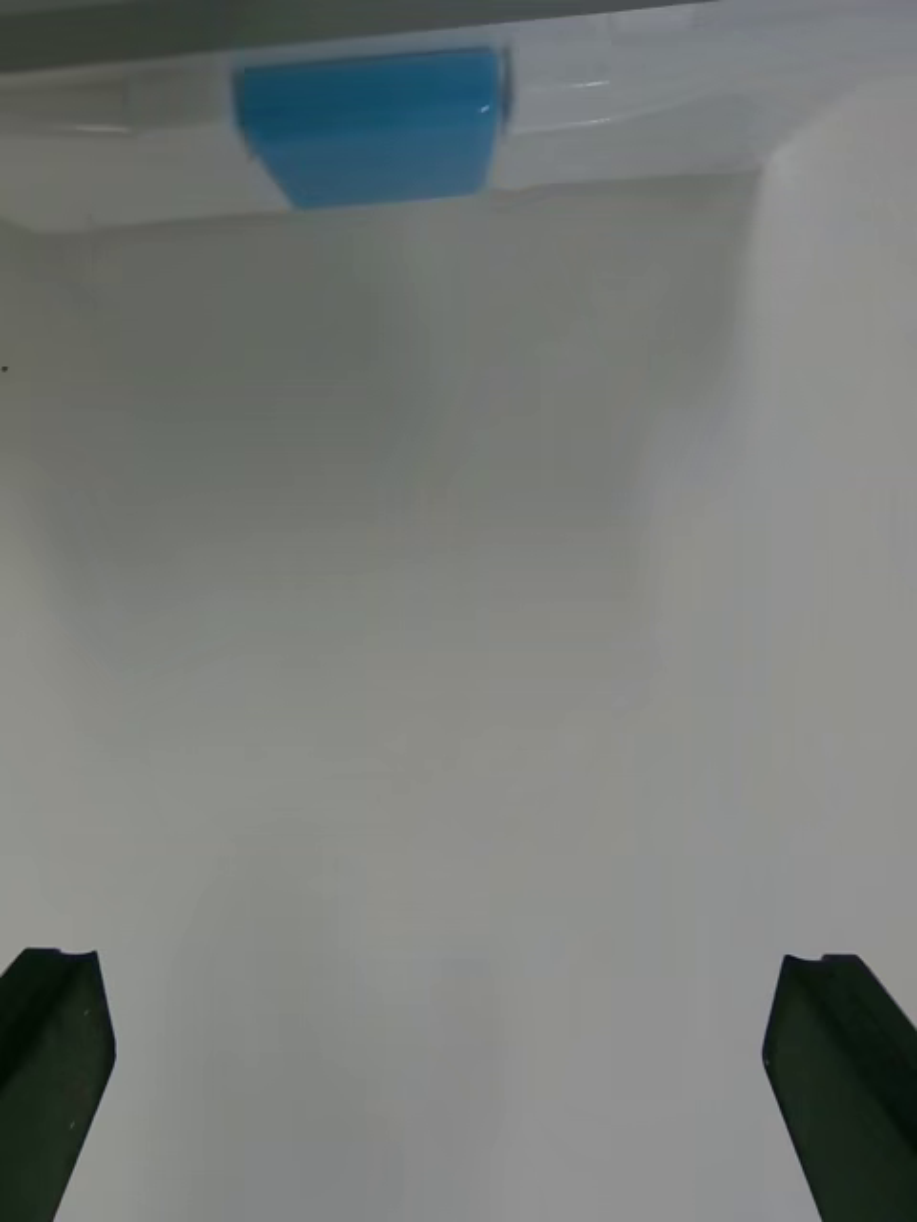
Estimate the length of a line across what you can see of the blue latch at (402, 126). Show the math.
Actual size ≈ 4.9 cm
Edges: (246, 139), (503, 119)
Size in pixels = √((503 − 246)² + (139 − 119)²) = 258 px
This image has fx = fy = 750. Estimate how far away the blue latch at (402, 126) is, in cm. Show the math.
Depth = focal length × actual size / size in pixels = 750 × 4.9 / 258 = 14.2 cm
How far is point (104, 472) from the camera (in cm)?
24.7
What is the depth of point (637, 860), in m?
0.27
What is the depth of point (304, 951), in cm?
27.8
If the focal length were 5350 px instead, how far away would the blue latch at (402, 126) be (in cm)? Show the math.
Depth = focal length × actual size / size in pixels = 5350 × 4.9 / 258 = 101.6 cm
